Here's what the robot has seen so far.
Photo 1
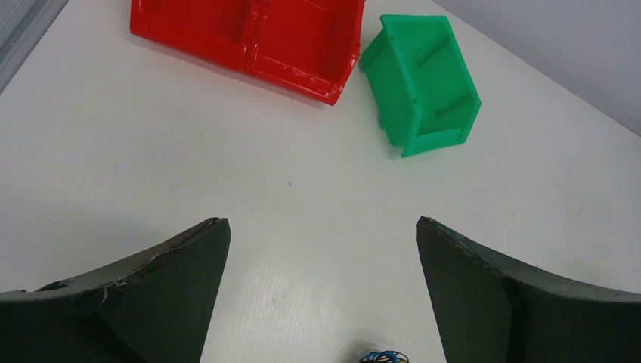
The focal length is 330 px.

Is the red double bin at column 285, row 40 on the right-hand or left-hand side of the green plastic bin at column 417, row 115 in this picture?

left

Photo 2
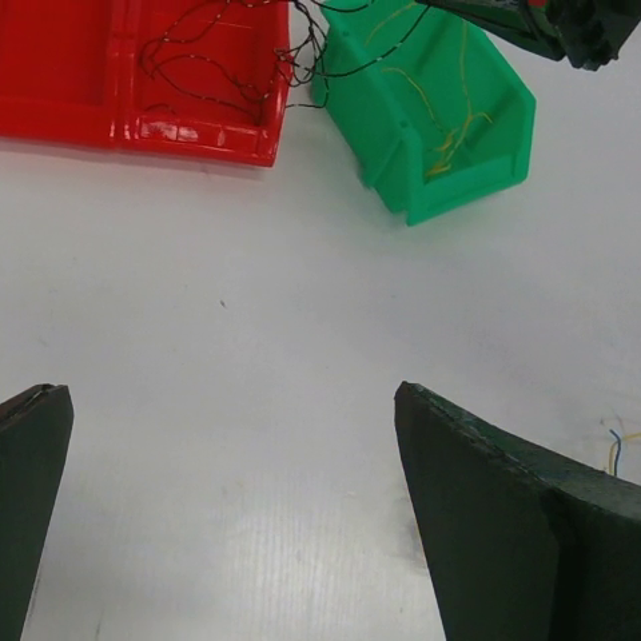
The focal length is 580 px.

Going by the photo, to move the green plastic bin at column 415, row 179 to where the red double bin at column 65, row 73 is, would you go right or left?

left

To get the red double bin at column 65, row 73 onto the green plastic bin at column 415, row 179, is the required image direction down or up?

down

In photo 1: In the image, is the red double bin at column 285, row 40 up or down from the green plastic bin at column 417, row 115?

up

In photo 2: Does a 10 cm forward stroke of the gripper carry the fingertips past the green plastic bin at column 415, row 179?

no

